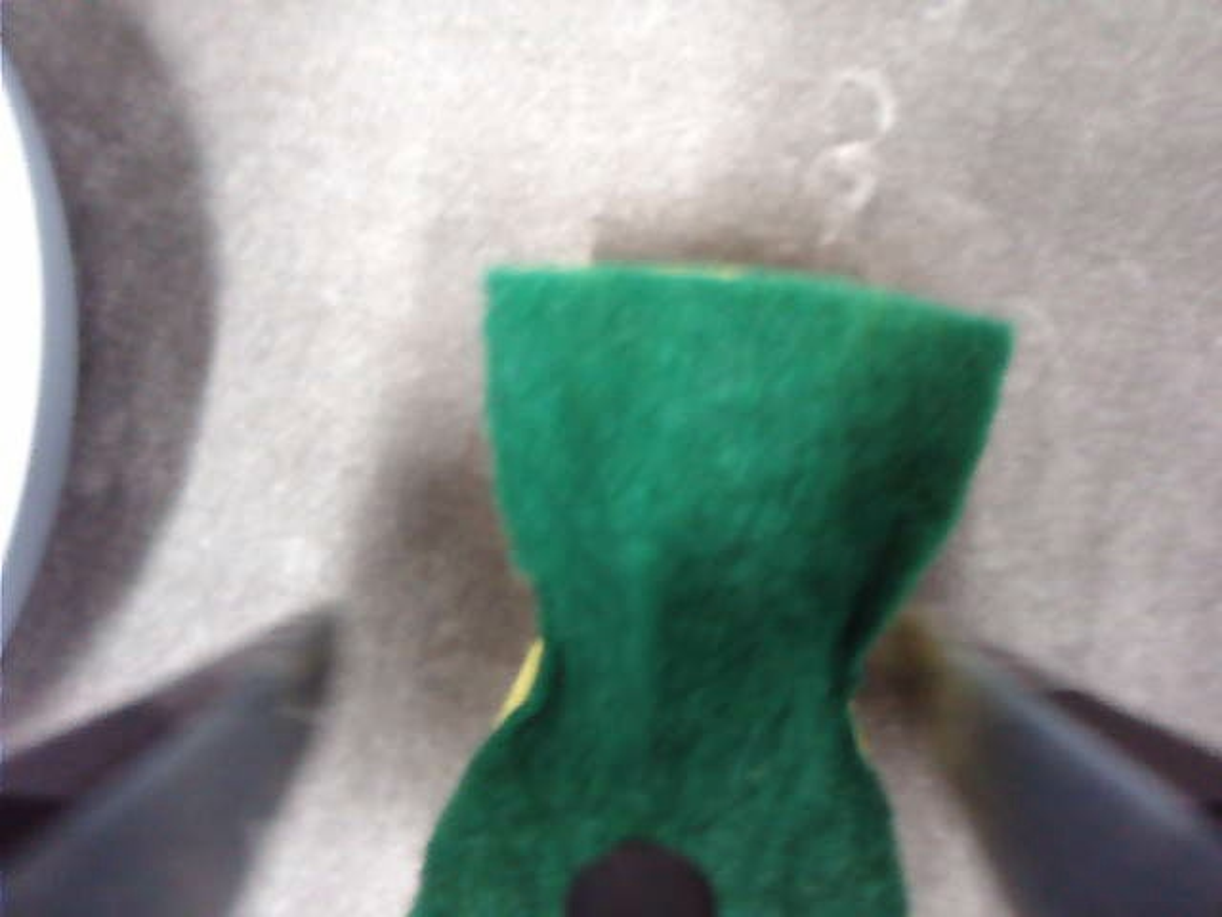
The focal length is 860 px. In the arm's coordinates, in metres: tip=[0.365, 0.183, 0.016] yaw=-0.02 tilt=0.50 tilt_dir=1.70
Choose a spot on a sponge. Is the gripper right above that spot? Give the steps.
Sponge: at (736, 453)
Spot straight below the gripper: (625, 622)
Error right in the picture ≈ 0.016 m
Error up in the picture ≈ 0.022 m
Picture right, in the arm's axes = (cos(yaw), sin(yaw)) = (cos(-0.02), sin(-0.02)) = (1.000, -0.020)
Picture up, in the arm's axes = (-sin(yaw), cos(yaw)) = (0.020, 1.000)
Move = error right × picture right + error up × picture up = 0.016 × (1.000, -0.020) + 0.022 × (0.020, 1.000) = (0.016, 0.022) m
New position = tip + move = (0.365, 0.183) + (0.016, 0.022) = (0.381, 0.205) m
Length of the move = √(0.016² + 0.022²) = 0.027 m
Lined up (within 0.02 m)? 0.027 ≥ 0.02, so no
